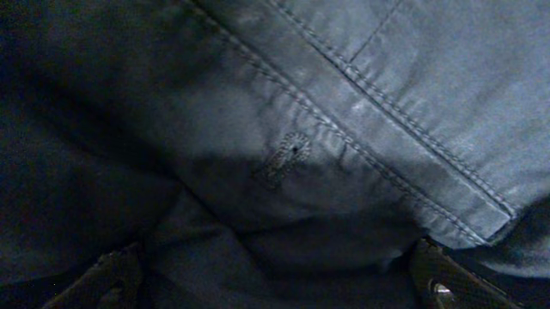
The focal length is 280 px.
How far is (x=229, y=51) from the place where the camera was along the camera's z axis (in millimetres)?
101

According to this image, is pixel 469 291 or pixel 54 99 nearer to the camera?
pixel 469 291

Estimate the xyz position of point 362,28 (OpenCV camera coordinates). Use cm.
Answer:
(3.0, -4.4, 9.7)

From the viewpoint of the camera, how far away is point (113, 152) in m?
0.098

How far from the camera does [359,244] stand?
0.337ft

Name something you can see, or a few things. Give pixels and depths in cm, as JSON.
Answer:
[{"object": "small sewn buttonhole", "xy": [284, 159], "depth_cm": 10.1}]

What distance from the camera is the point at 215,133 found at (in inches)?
3.98

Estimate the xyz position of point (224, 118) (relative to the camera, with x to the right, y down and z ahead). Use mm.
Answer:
(-19, -13, 101)

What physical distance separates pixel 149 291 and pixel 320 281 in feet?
0.204

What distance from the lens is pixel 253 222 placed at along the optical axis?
0.104 meters

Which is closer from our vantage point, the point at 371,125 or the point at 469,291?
the point at 469,291

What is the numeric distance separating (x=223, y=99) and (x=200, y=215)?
0.043 m

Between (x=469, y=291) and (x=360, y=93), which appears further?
(x=360, y=93)

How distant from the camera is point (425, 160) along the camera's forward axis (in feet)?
0.322

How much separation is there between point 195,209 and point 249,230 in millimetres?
21

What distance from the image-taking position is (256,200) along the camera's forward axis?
10.3 cm

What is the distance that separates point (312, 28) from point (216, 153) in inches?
2.21

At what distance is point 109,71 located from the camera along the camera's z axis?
0.100 metres
